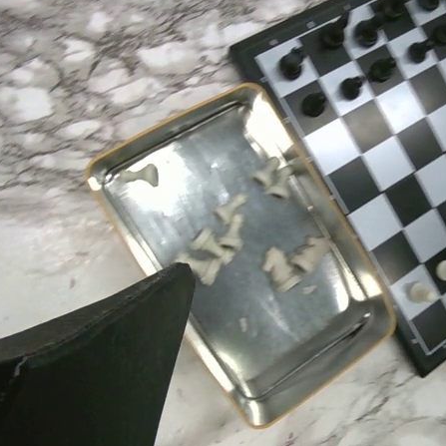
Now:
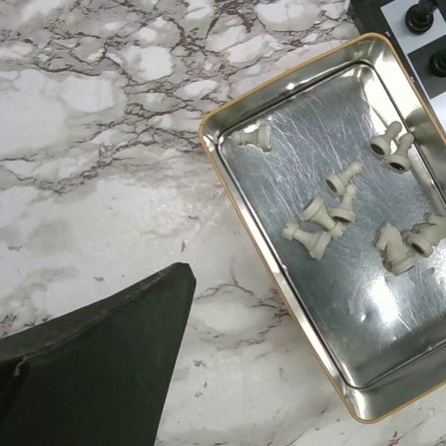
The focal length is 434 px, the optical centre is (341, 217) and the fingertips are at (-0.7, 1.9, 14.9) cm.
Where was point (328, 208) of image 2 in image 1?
[216, 237]
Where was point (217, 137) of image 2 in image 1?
[103, 175]
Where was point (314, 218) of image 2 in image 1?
[204, 247]
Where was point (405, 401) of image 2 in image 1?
[295, 404]
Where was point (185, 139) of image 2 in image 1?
[69, 178]
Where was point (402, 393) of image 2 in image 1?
[294, 397]
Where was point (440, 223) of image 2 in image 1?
[318, 244]
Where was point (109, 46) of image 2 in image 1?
out of view
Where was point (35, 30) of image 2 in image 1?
out of view
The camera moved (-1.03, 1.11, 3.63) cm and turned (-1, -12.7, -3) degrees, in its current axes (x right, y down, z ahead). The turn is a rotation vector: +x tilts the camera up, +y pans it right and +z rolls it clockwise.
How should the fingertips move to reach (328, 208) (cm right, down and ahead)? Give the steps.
In image 1: (216, 237)
Lens distortion: small
With the camera's turn undone = (216, 237) rotated by (1, 12.7, 3) degrees = (315, 225)
Shift in y = 225 - 208 = 17 px
Pixels from centre = 225 - 217 = 8 px
Depth = (focal length * move down - pixels from centre * move ahead) / shift = (434 * 1.11 - 8 * 3.63) / 17 = (481.74 - 29.04) / 17 = 452.7 / 17 = 26.6 cm
Right of the camera = (x - centre x) * depth / focal length = (328 - 341) * 26.6 / 434 = -0.8 cm
Down from the camera = (y - centre y) * depth / focal length = (208 - 217) * 26.6 / 434 = -0.6 cm
From the fingertips = (right, down, depth) - fingertips = (-0.8, -0.6, 26.6) - (-0.7, 1.9, 14.9) = (-0.1, -2.5, 11.7) cm
If I closed now, would that point be between the fingertips? no
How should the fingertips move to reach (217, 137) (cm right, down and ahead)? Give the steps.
In image 1: (103, 175)
Lens distortion: small
With the camera's turn undone = (103, 175) rotated by (1, 12.7, 3) degrees = (218, 162)
Shift in y = 162 - 137 = 25 px
Pixels from centre = 162 - 217 = -55 px
Depth = (focal length * move down - pixels from centre * move ahead) / shift = (434 * 1.11 - (-55) * 3.63) / 25 = (481.74 - (-199.65)) / 25 = 681.39 / 25 = 27.3 cm
Right of the camera = (x - centre x) * depth / focal length = (217 - 341) * 27.3 / 434 = -7.8 cm
Down from the camera = (y - centre y) * depth / focal length = (137 - 217) * 27.3 / 434 = -5.0 cm
From the fingertips = (right, down, depth) - fingertips = (-7.8, -5.0, 27.3) - (-0.7, 1.9, 14.9) = (-7.1, -6.9, 12.4) cm
If I closed now, would that point be between the fingertips? no
